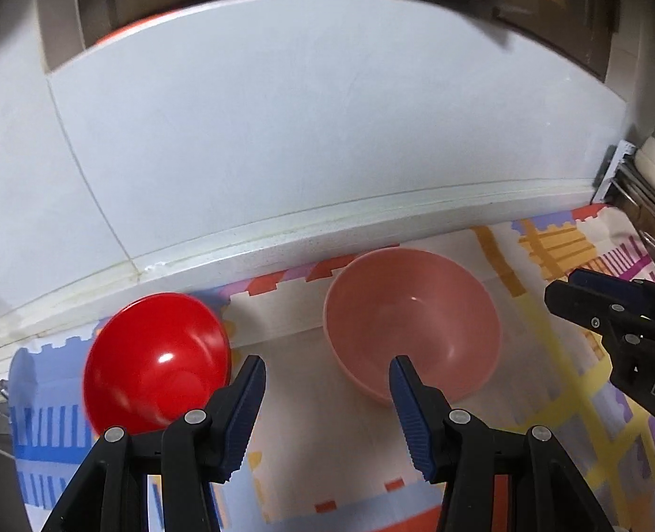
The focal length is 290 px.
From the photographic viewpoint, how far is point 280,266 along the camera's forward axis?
0.27 m

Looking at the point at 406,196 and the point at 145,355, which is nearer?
the point at 145,355

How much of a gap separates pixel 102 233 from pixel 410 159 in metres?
0.28

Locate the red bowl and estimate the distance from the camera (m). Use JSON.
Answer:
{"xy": [156, 358], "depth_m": 0.193}

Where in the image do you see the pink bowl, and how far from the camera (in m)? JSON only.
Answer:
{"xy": [414, 321], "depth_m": 0.228}

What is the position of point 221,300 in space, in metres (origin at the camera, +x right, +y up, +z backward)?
(-0.097, -0.030, -0.252)

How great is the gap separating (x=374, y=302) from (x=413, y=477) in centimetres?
13.9

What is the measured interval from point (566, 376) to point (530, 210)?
23.5 centimetres

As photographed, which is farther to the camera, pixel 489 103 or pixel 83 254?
pixel 489 103

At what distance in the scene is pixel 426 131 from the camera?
0.23 meters

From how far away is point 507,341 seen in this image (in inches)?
8.82

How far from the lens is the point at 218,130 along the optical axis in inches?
7.02

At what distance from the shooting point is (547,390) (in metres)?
0.19

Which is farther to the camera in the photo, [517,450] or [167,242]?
[167,242]

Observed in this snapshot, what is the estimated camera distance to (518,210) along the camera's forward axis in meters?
0.32

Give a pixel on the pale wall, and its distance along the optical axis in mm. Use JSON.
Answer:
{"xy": [331, 132], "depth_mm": 207}

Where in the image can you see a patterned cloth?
(563,439)

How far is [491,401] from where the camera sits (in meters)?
0.19

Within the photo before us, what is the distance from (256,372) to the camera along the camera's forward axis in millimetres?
104

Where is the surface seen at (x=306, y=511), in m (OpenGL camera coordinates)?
(-0.014, -0.164, -0.142)

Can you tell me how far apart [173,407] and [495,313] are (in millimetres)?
253
